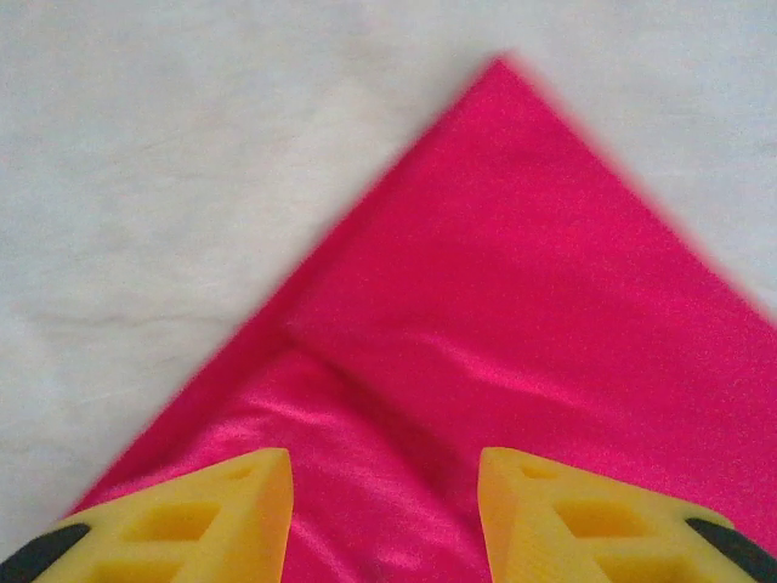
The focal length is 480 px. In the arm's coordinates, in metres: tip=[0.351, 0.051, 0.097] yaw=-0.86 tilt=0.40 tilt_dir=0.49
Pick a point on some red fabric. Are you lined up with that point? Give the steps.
Red fabric: at (510, 303)
Spot straight below the gripper: (364, 380)
Gap right in the picture ~ 0.052 m
Gap up in the picture ~ 0.027 m
Picture right, in the arm's axes = (cos(yaw), sin(yaw)) = (cos(-0.86), sin(-0.86)) = (0.652, -0.758)
Picture up, in the arm's axes = (-sin(yaw), cos(yaw)) = (0.758, 0.652)
Move = gap right * picture right + gap up * picture up = 0.052 * (0.652, -0.758) + 0.027 * (0.758, 0.652) = (0.054, -0.022) m
Goal = tip + move = (0.351, 0.051) + (0.054, -0.022) = (0.405, 0.029) m
Length of the move = sqrt(0.054**2 + (-0.022)**2) = 0.058 m
Lined up (within 0.02 m)? 0.058 >= 0.02, so no
